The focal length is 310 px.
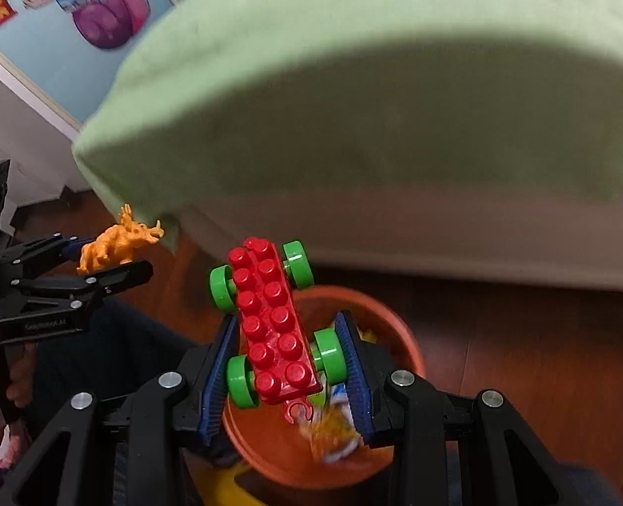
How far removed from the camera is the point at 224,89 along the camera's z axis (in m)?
0.21

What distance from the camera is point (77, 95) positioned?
0.80m

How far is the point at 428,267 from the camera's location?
49.3 centimetres

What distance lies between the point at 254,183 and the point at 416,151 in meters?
0.18

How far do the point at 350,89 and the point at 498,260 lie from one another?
1.175ft

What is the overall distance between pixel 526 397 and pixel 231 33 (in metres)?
0.69

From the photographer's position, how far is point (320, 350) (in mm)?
97

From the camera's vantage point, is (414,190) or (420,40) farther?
(414,190)

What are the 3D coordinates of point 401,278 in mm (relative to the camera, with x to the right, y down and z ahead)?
(178, 50, 586)

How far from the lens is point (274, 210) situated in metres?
0.42

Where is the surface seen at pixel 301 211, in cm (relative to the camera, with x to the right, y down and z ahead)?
(-1.3, -5.5, 40.4)

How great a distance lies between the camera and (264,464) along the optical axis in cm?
29.4

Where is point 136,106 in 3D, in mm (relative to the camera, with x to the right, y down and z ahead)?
(-195, -166, 274)

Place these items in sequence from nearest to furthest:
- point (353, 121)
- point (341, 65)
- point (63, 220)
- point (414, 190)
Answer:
point (341, 65) → point (353, 121) → point (414, 190) → point (63, 220)

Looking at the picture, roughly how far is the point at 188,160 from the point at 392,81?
234 mm

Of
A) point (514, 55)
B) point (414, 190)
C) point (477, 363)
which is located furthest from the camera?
point (477, 363)

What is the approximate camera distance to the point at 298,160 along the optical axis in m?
0.28

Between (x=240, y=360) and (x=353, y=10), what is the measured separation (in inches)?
8.51

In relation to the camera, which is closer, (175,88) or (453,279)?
(175,88)

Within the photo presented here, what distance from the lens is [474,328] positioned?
19.71 inches

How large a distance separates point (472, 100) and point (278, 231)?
1.225 feet

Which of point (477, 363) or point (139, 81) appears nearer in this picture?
point (139, 81)

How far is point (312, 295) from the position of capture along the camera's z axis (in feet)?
1.16
